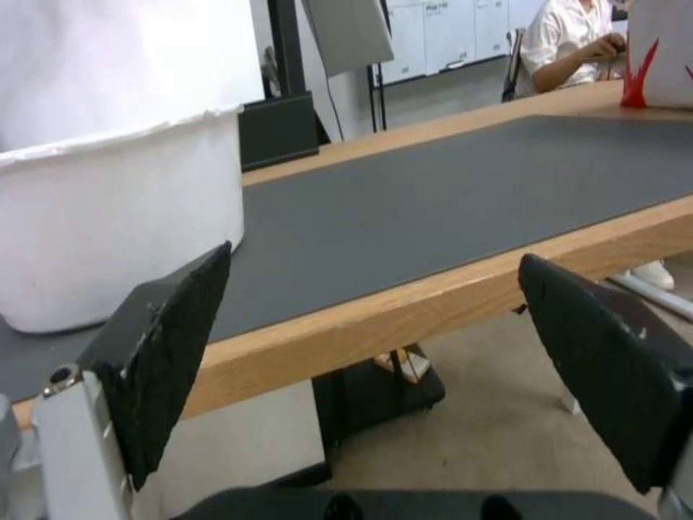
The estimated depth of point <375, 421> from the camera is 114.3 centimetres.
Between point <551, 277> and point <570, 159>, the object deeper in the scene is point <570, 159>.
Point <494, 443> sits 107.6 centimetres from the camera.
